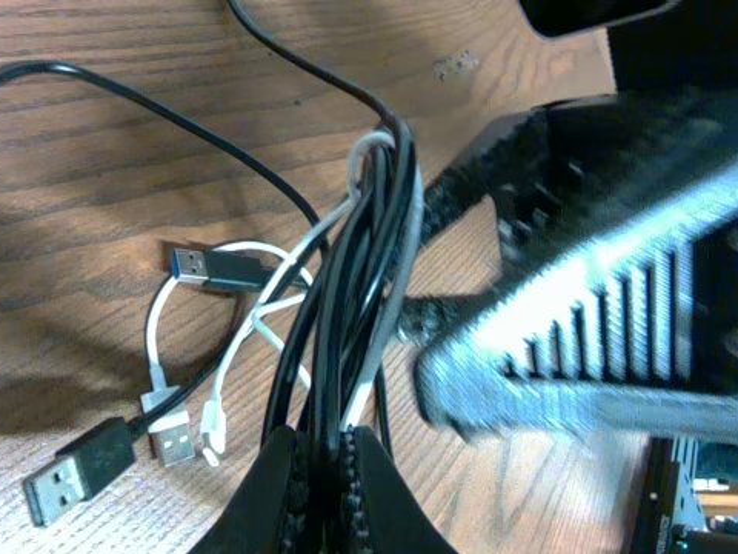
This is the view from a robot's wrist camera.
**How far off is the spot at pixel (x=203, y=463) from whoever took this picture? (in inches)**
7.1 in

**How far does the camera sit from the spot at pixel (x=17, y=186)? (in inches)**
6.1 in

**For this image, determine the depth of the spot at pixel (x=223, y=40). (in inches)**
9.4 in

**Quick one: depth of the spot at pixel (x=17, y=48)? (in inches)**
6.5 in

